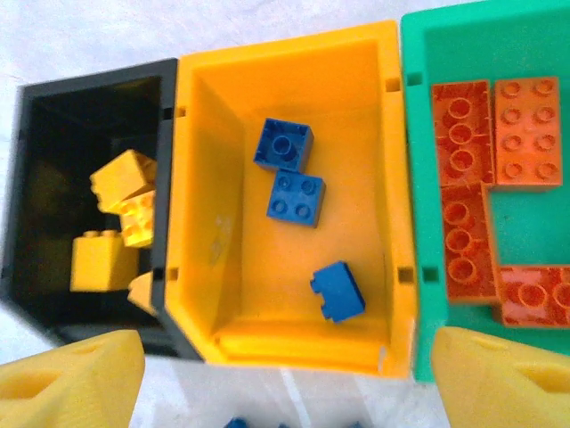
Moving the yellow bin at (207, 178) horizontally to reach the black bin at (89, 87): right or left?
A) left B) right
A)
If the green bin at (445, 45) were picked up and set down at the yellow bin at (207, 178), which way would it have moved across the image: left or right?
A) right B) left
B)
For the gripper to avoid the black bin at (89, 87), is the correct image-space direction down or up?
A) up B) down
B)
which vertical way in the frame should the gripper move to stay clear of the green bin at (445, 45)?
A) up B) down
B)
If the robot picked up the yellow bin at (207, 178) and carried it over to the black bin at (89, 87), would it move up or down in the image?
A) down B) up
B)
